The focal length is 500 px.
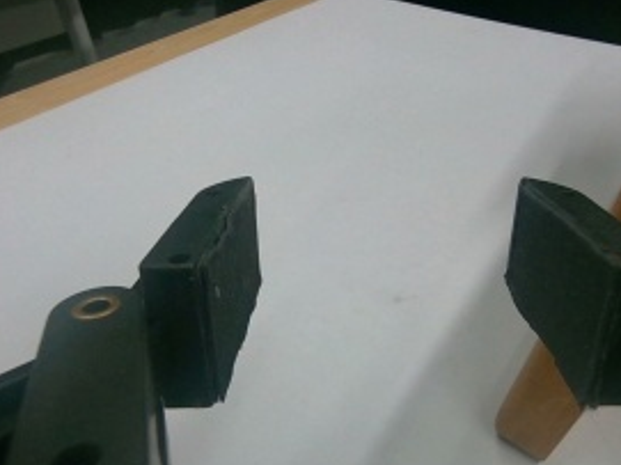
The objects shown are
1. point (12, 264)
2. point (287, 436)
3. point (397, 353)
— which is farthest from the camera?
point (12, 264)

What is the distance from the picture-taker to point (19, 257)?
0.265m

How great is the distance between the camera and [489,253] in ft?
0.829

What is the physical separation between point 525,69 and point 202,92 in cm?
28.1

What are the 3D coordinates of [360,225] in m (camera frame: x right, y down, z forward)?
(0.028, -0.004, 0.274)

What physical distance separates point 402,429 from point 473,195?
15.8 centimetres

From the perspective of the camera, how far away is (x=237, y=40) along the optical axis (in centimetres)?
50.0

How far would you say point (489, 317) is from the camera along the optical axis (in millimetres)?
220

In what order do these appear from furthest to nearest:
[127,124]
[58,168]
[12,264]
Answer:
[127,124] > [58,168] > [12,264]

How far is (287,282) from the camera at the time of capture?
0.243 metres

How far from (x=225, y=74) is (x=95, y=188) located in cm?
17.6

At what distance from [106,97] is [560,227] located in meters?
0.391

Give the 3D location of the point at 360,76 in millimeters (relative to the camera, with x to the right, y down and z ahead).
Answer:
(44, -133, 424)

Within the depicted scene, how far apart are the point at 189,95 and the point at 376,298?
256 mm

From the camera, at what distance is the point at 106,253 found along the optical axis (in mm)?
264

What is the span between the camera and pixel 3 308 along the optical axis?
9.37 inches

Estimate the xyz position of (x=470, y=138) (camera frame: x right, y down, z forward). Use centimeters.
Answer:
(11.3, -6.6, 34.2)

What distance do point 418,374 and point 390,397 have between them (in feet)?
0.053

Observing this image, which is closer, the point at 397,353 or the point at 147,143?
the point at 397,353

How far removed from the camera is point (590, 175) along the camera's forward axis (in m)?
0.304

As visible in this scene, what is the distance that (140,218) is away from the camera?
0.285 metres

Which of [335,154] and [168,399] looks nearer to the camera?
[168,399]

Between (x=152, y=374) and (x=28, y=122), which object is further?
(x=28, y=122)
